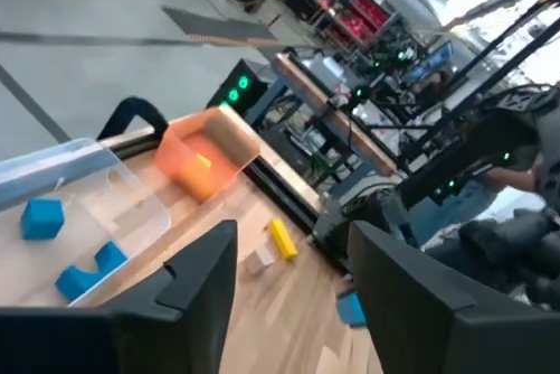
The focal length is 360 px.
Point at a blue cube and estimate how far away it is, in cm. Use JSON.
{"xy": [44, 216], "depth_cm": 35.9}
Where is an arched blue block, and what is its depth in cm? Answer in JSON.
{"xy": [76, 280], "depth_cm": 33.8}
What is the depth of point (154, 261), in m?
0.452
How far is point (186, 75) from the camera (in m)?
3.043
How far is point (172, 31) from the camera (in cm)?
346.4
